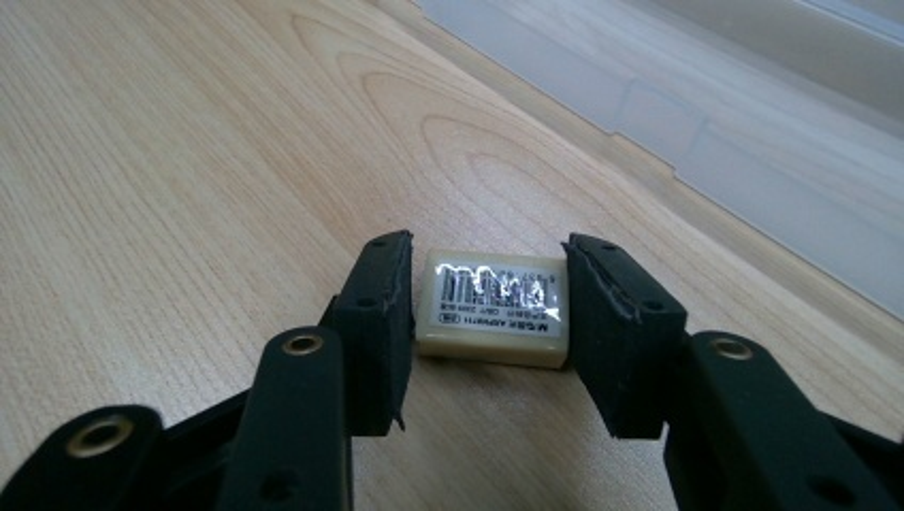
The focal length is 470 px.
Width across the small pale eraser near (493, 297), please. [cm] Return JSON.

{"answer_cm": 2.8}

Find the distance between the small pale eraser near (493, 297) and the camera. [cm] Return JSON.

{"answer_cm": 9.1}

